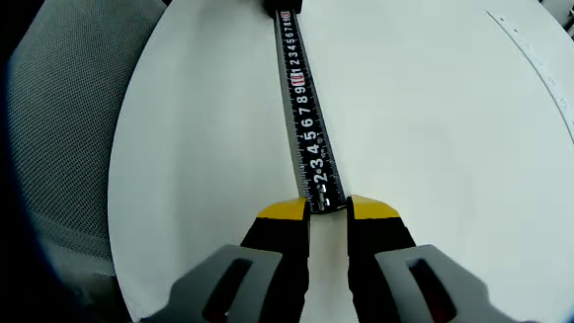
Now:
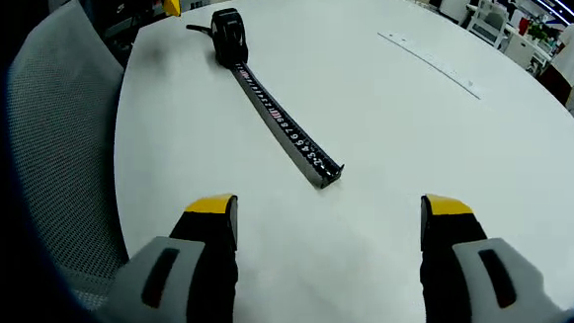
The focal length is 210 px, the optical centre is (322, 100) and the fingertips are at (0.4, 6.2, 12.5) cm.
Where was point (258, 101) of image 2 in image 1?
[282, 57]
